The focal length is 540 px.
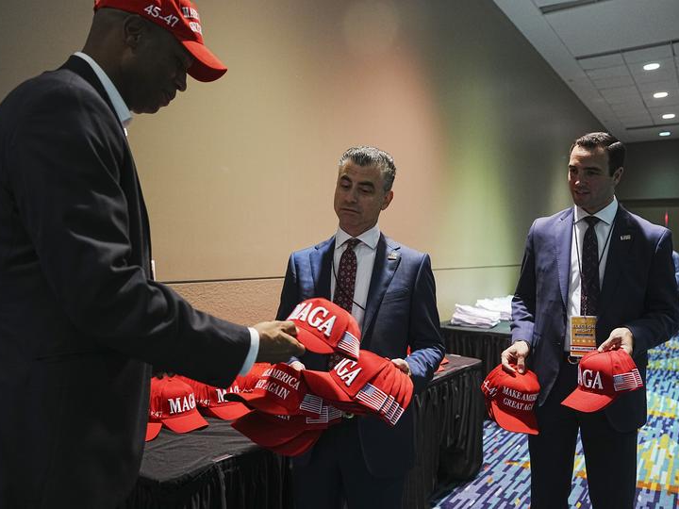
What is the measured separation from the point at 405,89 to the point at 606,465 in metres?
2.97

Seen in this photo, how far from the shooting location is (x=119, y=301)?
729 millimetres

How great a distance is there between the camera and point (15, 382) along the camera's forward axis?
2.39 ft

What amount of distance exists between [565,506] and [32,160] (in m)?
1.87

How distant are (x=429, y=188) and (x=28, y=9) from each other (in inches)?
125

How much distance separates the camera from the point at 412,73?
408 cm

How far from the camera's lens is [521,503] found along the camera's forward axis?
8.94ft

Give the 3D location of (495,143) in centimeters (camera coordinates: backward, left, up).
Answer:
(-562, -160, 114)

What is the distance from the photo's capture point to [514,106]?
6.07m

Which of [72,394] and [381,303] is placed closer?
[72,394]

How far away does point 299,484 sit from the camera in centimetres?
149

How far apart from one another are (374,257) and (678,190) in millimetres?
12534

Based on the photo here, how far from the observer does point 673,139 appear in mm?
11874

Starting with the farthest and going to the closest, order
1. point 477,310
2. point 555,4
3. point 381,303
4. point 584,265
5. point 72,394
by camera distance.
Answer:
1. point 555,4
2. point 477,310
3. point 584,265
4. point 381,303
5. point 72,394

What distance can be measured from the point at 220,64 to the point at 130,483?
0.71 m

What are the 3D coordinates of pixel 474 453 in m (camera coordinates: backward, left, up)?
(-3.07, -0.76, -1.12)

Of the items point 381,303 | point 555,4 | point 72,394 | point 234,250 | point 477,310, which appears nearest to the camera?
point 72,394

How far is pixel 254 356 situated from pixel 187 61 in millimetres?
514

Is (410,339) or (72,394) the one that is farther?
(410,339)

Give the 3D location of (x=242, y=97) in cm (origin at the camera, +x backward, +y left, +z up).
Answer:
(-253, 45, 74)

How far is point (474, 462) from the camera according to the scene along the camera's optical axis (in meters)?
3.06

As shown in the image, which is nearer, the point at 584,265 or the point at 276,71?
the point at 584,265

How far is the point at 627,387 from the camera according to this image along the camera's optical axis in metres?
1.57
